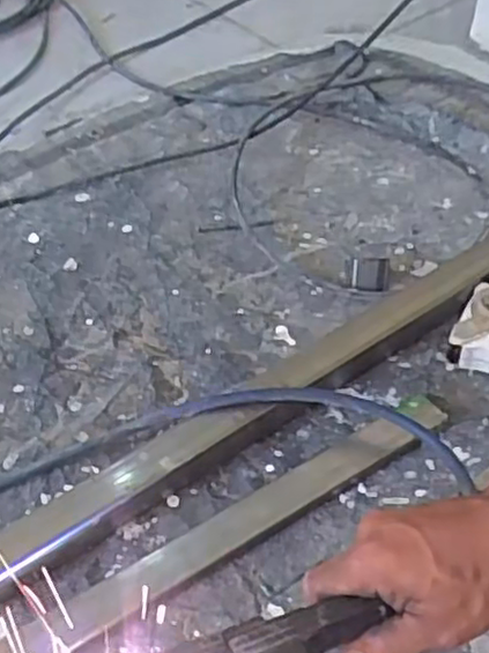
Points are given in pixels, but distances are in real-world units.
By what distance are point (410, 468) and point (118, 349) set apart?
0.274 metres

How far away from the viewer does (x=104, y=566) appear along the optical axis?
53.1 cm

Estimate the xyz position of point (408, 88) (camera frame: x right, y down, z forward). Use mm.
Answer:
(196, -285, 970)

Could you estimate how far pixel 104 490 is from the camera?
21.45 inches

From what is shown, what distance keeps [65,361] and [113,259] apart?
5.54 inches

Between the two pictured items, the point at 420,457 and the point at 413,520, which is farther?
the point at 420,457

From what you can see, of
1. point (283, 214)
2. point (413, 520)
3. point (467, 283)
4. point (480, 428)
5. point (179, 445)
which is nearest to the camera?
point (413, 520)

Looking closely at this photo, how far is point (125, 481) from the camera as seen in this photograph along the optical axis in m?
0.546

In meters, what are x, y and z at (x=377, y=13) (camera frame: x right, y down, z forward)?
(0.195, -0.463, 1.205)

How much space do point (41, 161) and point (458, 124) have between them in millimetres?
475

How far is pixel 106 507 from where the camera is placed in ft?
1.748

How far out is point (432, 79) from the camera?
985mm

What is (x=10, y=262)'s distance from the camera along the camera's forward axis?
764 millimetres

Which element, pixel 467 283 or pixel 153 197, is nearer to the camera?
pixel 467 283

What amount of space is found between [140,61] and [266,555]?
725 mm

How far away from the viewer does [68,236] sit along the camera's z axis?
31.15 inches

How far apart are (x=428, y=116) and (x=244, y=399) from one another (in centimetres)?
48.7

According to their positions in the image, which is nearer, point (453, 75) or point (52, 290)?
point (52, 290)

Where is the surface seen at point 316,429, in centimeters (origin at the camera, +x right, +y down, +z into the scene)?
(5.9, 8.5, 62.3)

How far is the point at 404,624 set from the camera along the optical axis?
404mm

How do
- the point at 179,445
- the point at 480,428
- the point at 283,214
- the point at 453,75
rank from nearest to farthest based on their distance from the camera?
the point at 179,445, the point at 480,428, the point at 283,214, the point at 453,75

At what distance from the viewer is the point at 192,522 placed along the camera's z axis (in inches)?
21.95

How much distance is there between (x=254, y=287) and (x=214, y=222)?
10.5cm
